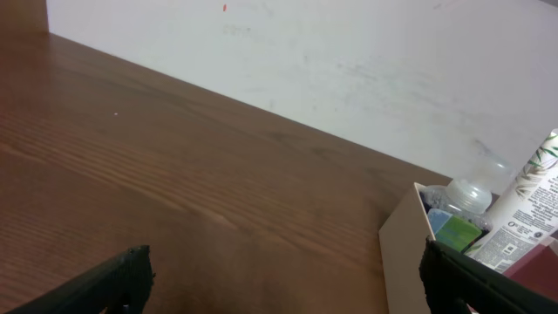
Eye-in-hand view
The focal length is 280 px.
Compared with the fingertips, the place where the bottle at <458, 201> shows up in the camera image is higher.
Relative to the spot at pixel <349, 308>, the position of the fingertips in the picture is higher.
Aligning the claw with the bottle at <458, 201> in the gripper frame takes 19 centimeters right and 10 centimeters down.
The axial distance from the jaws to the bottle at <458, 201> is 18 centimeters.
